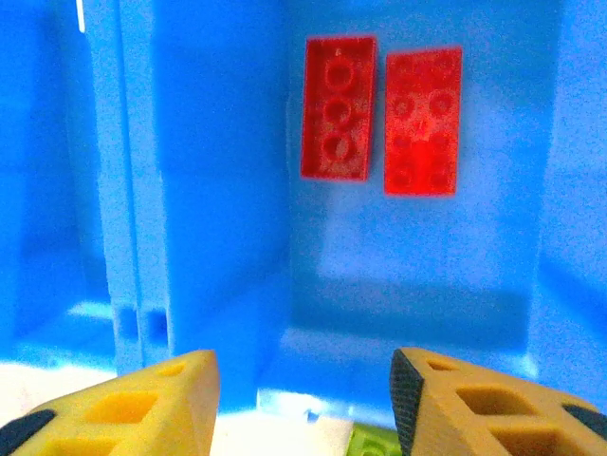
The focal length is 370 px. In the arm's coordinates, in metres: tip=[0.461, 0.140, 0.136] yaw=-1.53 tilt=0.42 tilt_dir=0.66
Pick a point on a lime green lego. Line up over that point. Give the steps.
Lime green lego: pixel (370, 441)
Going straight down, the gripper lands at: (358, 268)
Offset right in the image ≈ 0.007 m
Offset up in the image ≈ -0.101 m
Image right, in the arm's axes = (cos(yaw), sin(yaw)) = (cos(-1.53), sin(-1.53)) = (0.041, -0.999)
Image up, in the arm's axes = (-sin(yaw), cos(yaw)) = (0.999, 0.041)
Move = offset right · image right + offset up · image up = 0.007 · (0.041, -0.999) + (-0.101) · (0.999, 0.041) = (-0.101, -0.011) m
Goal = tip + move = (0.461, 0.140) + (-0.101, -0.011) = (0.360, 0.129) m
Distance to move = √((-0.101)² + (-0.011)²) = 0.102 m
Lined up before moving (within 0.02 m)? 0.102 ≥ 0.02, so no
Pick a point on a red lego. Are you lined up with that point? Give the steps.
Red lego: pixel (340, 64)
Going straight down, the gripper lands at: (358, 268)
Offset right in the image ≈ -0.007 m
Offset up in the image ≈ 0.102 m
Image right, in the arm's axes = (cos(yaw), sin(yaw)) = (cos(-1.53), sin(-1.53)) = (0.041, -0.999)
Image up, in the arm's axes = (-sin(yaw), cos(yaw)) = (0.999, 0.041)
Move = offset right · image right + offset up · image up = -0.007 · (0.041, -0.999) + 0.102 · (0.999, 0.041) = (0.102, 0.011) m
Goal = tip + move = (0.461, 0.140) + (0.102, 0.011) = (0.563, 0.151) m
Distance to move = √(0.102² + 0.011²) = 0.103 m
Lined up (within 0.02 m)? 0.103 ≥ 0.02, so no
